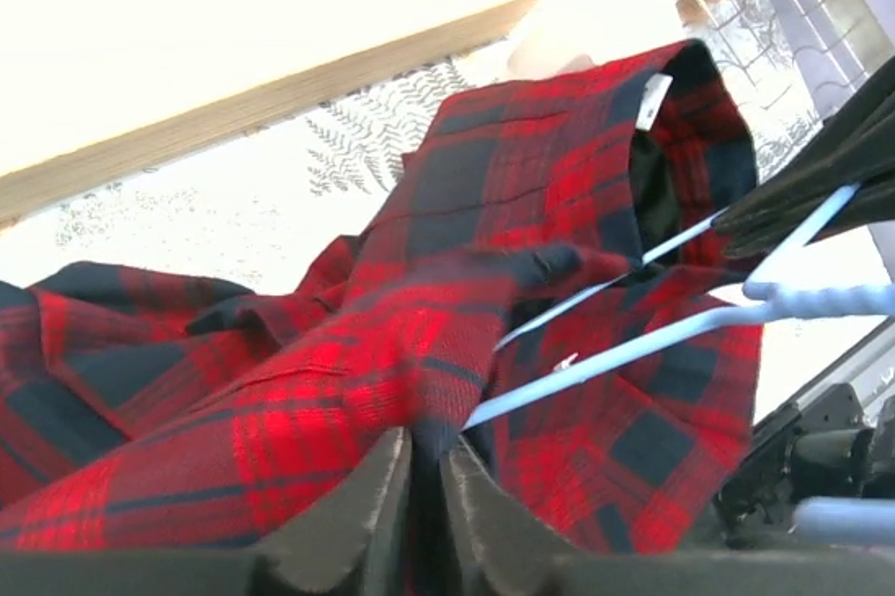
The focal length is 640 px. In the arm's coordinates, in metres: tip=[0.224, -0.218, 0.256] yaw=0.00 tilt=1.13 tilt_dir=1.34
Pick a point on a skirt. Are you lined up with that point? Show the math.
Skirt: pixel (345, 378)
Spot straight below the gripper: (241, 473)
Gap right in the image: about -0.014 m, after correcting for the viewing angle (in raw pixels, the point is right of the landing spot)
Gap up in the image: about 0.017 m
Image right, in the arm's axes = (cos(yaw), sin(yaw)) = (cos(0.00), sin(0.00)) = (1.000, 0.000)
Image up, in the arm's axes = (-sin(yaw), cos(yaw)) = (0.000, 1.000)
Move = gap right * image right + gap up * image up = -0.014 * (1.000, 0.000) + 0.017 * (0.000, 1.000) = (-0.014, 0.017) m
Target = tip + move = (0.224, -0.218) + (-0.014, 0.017) = (0.210, -0.201) m
Length of the move = sqrt((-0.014)^2 + 0.017^2) = 0.022 m
Lined up (within 0.02 m)? 0.022 >= 0.02, so no
